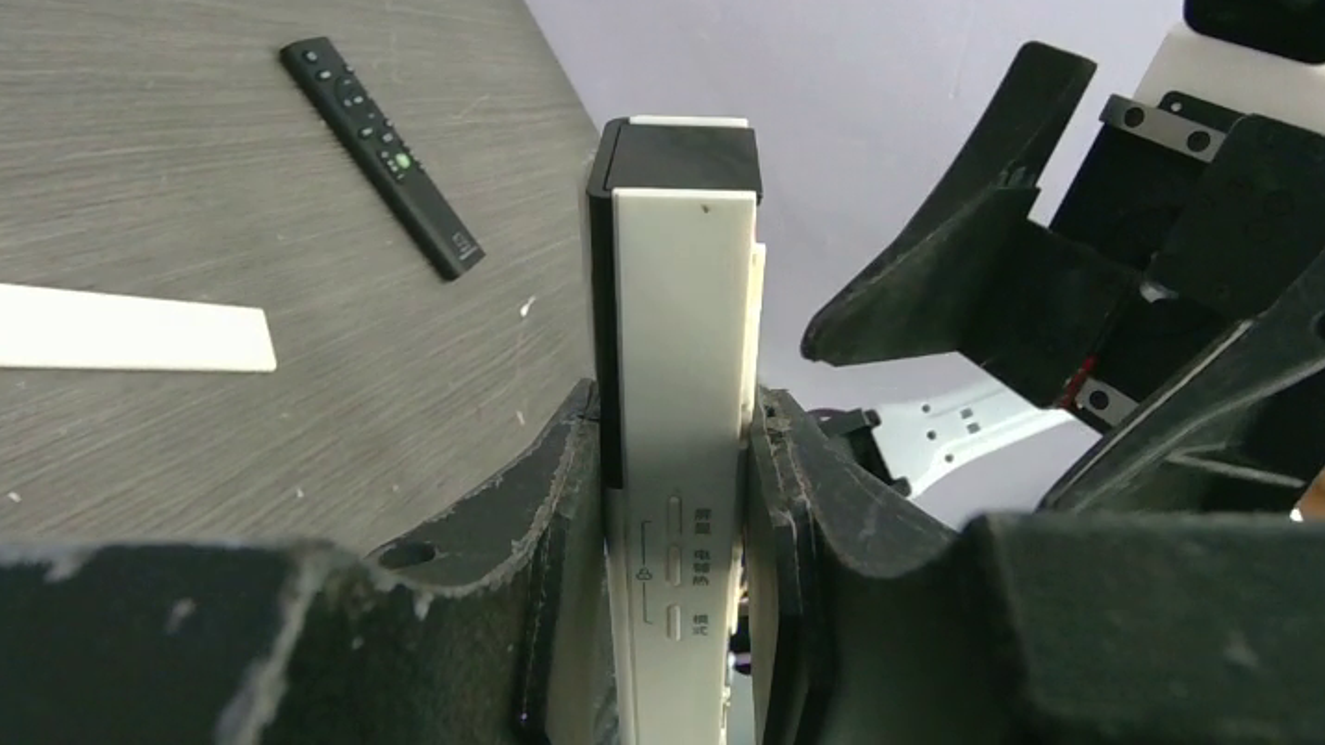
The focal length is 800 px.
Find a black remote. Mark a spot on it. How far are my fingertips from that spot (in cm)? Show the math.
Where the fingertips would meet: at (687, 400), depth ≈ 14.9 cm
Black remote: at (319, 69), depth ≈ 43.1 cm
Ahead = object depth - fingertip depth = 43.1 - 14.9 = 28.2 cm
Right of the fingertips ≈ -20.5 cm
Down from the fingertips ≈ -14.4 cm
Total distance = √(ahead² + right² + down²) = √(28.2² + (-20.5)² + (-14.4)²) = 37.7 cm
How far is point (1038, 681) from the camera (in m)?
0.032
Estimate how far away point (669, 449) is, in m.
0.122
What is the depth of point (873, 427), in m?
0.509
